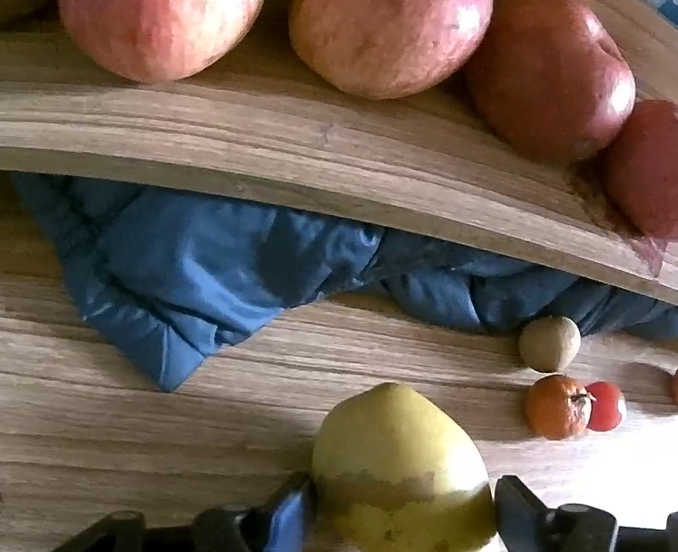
- At what distance from the camera does the spot at pixel 395,235 appear? Reply in plain English.
- 17.8 centimetres from the camera.
- How far back from the lens is the spot at pixel 423,296? Reply in plain English.
- The spot at pixel 423,296 sits about 20.9 centimetres away.
- how much further is the spot at pixel 428,45 than the spot at pixel 381,463 from the cam
Reply in plain English.
- Estimated 2.2 centimetres.
- Find the distance between the spot at pixel 381,463 and the spot at pixel 395,235. Reply in plain English.
- Around 8.3 centimetres, point to point.
- What's the camera's distance to the spot at pixel 97,322? Reply in plain English.
- That's 16.6 centimetres.
- is the spot at pixel 518,383 nearer to camera compared to the spot at pixel 240,333
Yes or no?
- no
